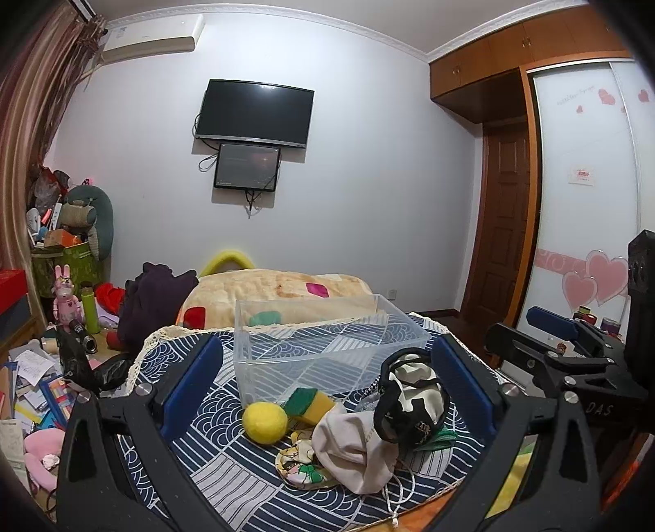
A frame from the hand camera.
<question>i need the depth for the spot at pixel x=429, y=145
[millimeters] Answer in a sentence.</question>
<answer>In this image, the depth of the spot at pixel x=429, y=145 is roughly 1871 millimeters.</answer>
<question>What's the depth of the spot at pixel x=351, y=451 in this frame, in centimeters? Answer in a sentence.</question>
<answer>Relative to the camera, the spot at pixel x=351, y=451 sits at a depth of 16.8 centimeters.</answer>
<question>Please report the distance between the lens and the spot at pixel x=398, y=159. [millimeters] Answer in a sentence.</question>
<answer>The spot at pixel x=398, y=159 is at a depth of 1808 millimeters.</answer>
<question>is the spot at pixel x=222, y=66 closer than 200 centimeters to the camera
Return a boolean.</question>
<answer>True</answer>
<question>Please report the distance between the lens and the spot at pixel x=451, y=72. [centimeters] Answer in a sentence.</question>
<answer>In camera coordinates, the spot at pixel x=451, y=72 has a depth of 146.1 centimeters.</answer>
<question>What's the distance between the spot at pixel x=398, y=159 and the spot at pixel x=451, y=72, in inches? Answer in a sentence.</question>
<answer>In the real scene, the spot at pixel x=398, y=159 and the spot at pixel x=451, y=72 are separated by 38.8 inches, point to point.</answer>
